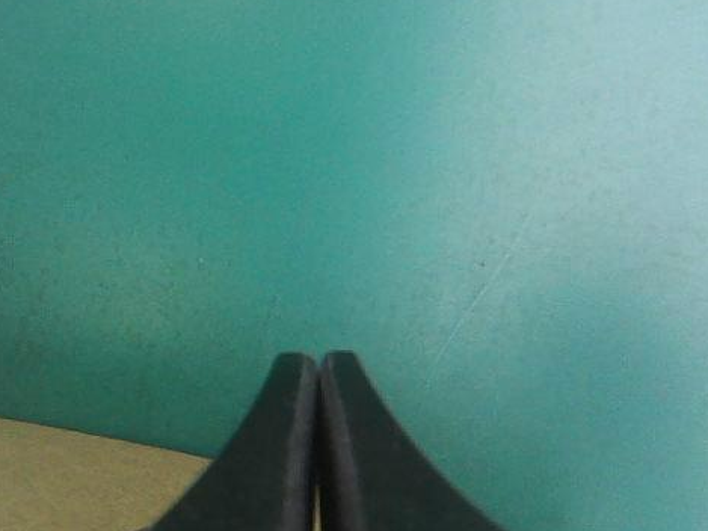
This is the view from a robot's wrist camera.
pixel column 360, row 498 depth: 3.2 inches
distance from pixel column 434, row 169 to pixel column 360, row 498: 9.1 inches
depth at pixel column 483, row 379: 11.5 inches
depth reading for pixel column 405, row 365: 11.9 inches
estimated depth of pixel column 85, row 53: 14.0 inches
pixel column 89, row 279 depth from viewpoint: 13.7 inches
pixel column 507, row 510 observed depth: 11.4 inches
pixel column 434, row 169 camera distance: 11.9 inches
